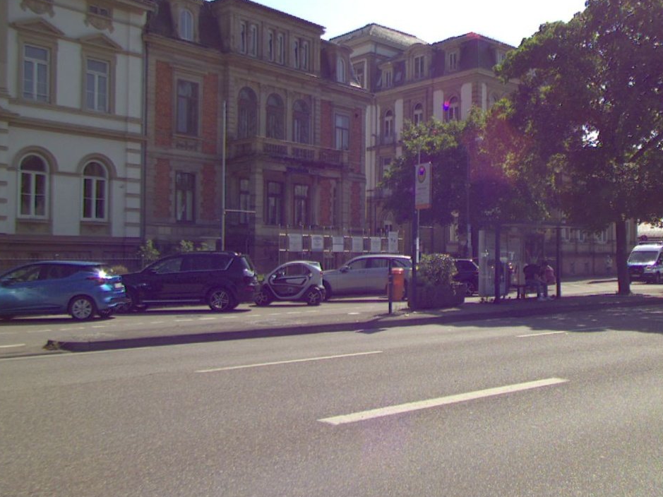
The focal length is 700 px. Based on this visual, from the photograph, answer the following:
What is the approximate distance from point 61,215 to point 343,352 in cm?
2200

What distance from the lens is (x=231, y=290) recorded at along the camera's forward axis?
20.2 m

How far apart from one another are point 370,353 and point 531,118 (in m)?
16.3

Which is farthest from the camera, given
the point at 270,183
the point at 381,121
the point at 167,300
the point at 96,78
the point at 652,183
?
the point at 381,121

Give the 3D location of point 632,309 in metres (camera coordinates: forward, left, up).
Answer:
(18.14, -8.07, -1.58)

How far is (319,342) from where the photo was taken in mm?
11911

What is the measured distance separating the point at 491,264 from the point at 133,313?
1022 centimetres

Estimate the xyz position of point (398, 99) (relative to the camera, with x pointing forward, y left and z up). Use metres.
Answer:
(60.04, -5.85, 12.37)

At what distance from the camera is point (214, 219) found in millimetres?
34325

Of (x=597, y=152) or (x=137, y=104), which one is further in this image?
(x=137, y=104)

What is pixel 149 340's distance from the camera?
1216 centimetres

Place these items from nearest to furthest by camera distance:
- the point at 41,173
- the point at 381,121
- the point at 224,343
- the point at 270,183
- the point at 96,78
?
the point at 224,343 → the point at 41,173 → the point at 96,78 → the point at 270,183 → the point at 381,121

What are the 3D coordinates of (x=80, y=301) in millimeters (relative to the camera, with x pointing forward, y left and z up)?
(17528, 6031, -1222)

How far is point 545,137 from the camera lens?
22.1 metres

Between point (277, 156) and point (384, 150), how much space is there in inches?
1113

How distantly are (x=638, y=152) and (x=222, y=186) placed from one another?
52.0ft

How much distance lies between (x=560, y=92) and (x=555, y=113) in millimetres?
907

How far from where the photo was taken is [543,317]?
53.7ft

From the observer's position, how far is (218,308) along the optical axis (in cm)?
2023

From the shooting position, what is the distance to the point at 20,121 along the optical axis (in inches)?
1100

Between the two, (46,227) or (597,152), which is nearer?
(597,152)

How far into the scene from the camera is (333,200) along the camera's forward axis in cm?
4017

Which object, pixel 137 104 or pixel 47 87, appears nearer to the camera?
pixel 47 87
